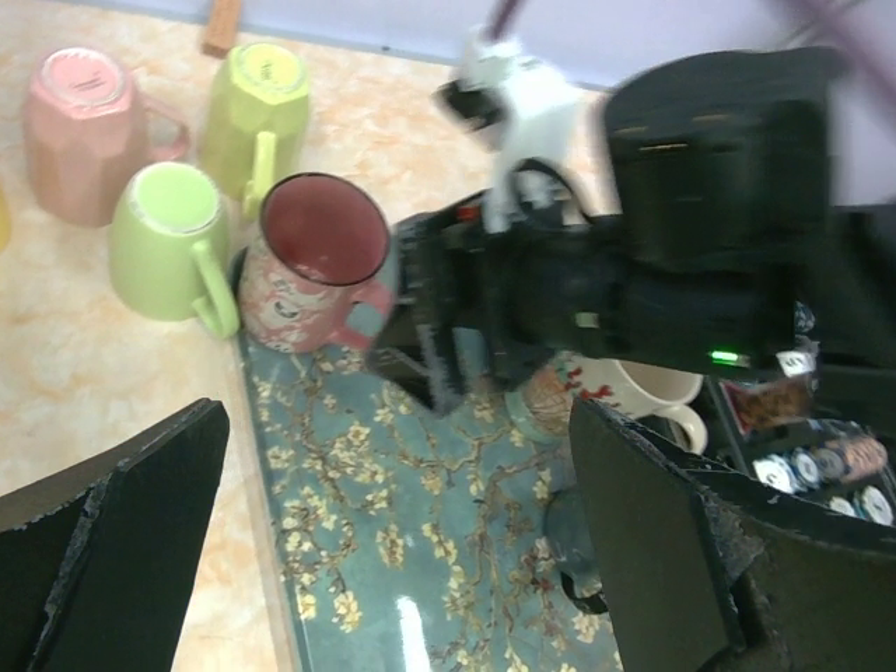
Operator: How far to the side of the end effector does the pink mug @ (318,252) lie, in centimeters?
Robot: left 5.5 cm
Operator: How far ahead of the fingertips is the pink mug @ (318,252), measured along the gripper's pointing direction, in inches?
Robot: ~9.3 in
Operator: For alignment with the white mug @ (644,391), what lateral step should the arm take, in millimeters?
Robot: right 169 mm
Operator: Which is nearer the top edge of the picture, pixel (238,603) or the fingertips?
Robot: the fingertips
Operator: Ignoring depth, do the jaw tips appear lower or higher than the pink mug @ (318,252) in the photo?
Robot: lower
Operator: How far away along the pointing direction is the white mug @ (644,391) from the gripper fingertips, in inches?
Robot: ~6.2 in
